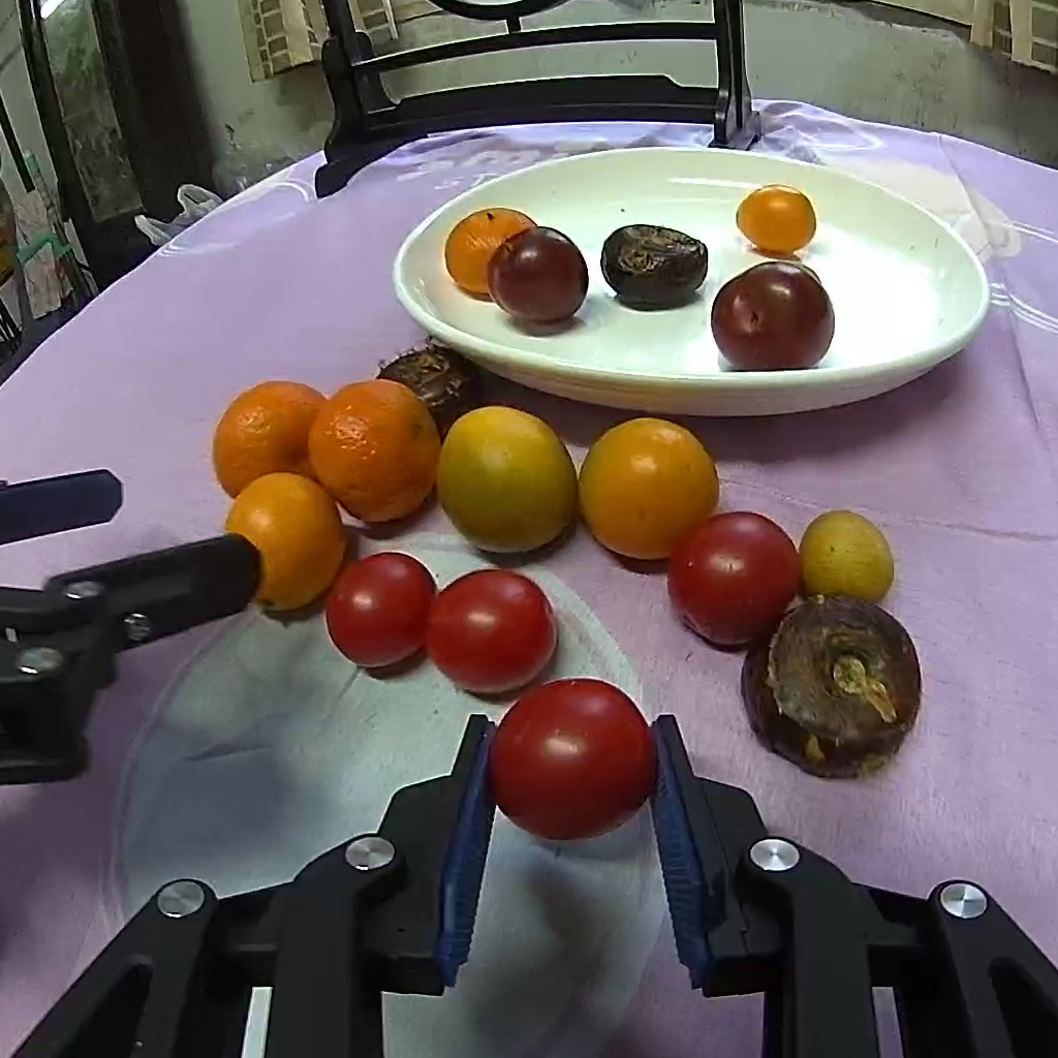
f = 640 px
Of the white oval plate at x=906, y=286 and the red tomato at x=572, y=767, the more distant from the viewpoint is the white oval plate.
